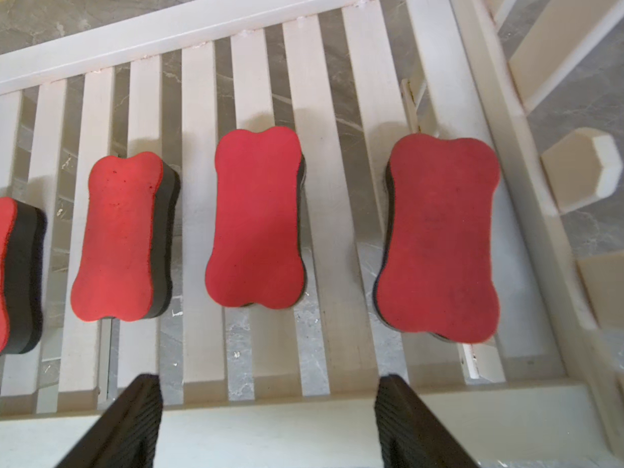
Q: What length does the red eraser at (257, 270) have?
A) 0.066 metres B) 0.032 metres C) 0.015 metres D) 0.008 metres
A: A
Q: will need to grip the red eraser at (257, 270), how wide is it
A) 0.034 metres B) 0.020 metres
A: A
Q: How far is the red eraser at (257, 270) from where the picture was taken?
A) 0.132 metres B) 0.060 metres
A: A
